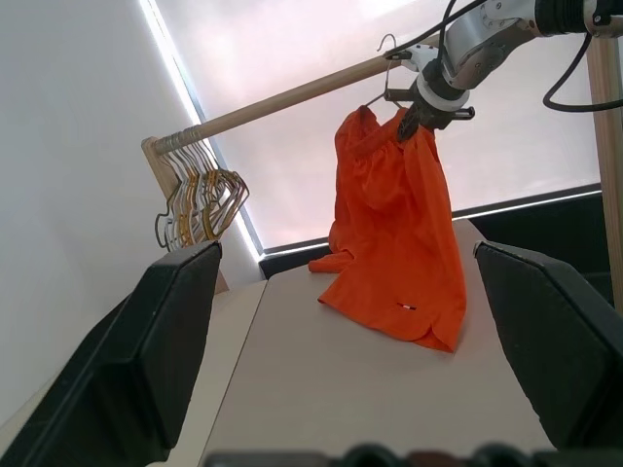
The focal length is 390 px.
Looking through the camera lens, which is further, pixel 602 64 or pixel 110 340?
pixel 602 64

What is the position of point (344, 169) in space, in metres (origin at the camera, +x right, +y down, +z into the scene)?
(0.058, -0.118, 0.691)

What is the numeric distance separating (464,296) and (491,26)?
291 millimetres

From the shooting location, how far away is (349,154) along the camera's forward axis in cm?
67.5

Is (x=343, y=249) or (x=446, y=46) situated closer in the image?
(x=446, y=46)

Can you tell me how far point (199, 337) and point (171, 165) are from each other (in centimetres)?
71.9

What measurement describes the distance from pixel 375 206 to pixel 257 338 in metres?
0.276

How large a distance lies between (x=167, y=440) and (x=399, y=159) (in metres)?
0.564

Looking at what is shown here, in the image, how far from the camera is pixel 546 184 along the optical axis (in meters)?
1.379

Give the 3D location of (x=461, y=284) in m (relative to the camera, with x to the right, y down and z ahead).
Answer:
(0.181, 0.060, 0.461)

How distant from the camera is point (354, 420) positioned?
0.348 metres

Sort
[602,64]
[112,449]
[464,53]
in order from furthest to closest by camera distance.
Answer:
[602,64] → [464,53] → [112,449]

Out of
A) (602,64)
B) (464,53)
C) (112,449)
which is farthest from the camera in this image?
(602,64)

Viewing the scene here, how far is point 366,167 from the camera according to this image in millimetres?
647

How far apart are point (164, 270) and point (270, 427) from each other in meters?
0.354

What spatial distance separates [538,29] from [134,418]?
45.0 centimetres

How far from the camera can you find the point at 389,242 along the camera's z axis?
62.0 centimetres

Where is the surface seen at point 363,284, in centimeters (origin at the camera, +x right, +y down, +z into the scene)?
(7.7, 7.4, 57.0)

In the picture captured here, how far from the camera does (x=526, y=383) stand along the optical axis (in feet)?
0.274

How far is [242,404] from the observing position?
42.9 centimetres

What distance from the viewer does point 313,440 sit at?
0.343m

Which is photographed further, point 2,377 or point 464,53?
point 2,377

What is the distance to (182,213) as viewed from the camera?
0.670 m
